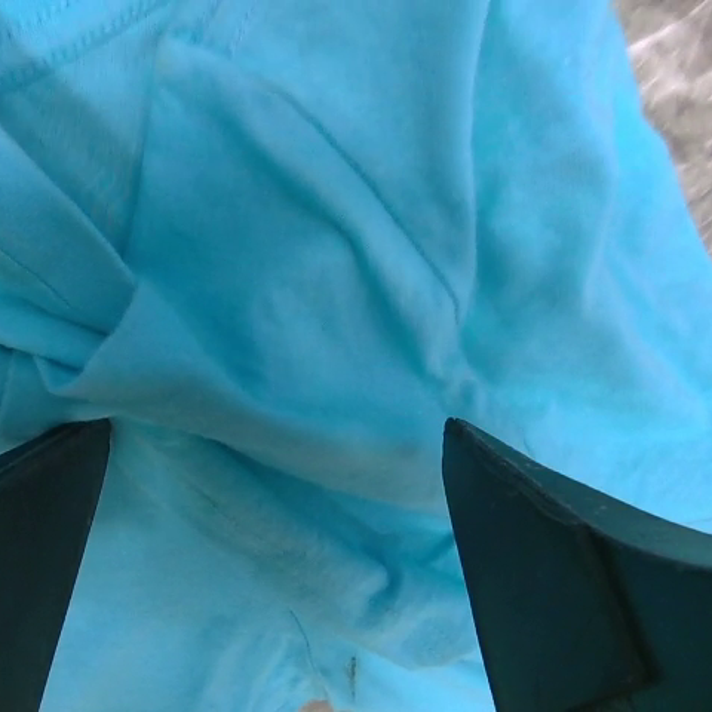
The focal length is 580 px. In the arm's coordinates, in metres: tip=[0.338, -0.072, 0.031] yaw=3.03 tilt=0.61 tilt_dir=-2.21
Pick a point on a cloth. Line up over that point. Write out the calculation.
Cloth: at (273, 236)
Going straight down, the gripper lands at: (273, 428)
Gap right in the image ~ 0.004 m
Gap up in the image ~ 0.047 m
Image right, in the arm's axes = (cos(yaw), sin(yaw)) = (cos(3.03), sin(3.03)) = (-0.994, 0.111)
Image up, in the arm's axes = (-sin(yaw), cos(yaw)) = (-0.111, -0.994)
Move = gap right * image right + gap up * image up = 0.004 * (-0.994, 0.111) + 0.047 * (-0.111, -0.994) = (-0.009, -0.046) m
Goal = tip + move = (0.338, -0.072) + (-0.009, -0.046) = (0.329, -0.118) m
Distance to move = sqrt((-0.009)**2 + (-0.046)**2) = 0.047 m
Lined up before the move (within 0.02 m)? 0.047 >= 0.02, so no
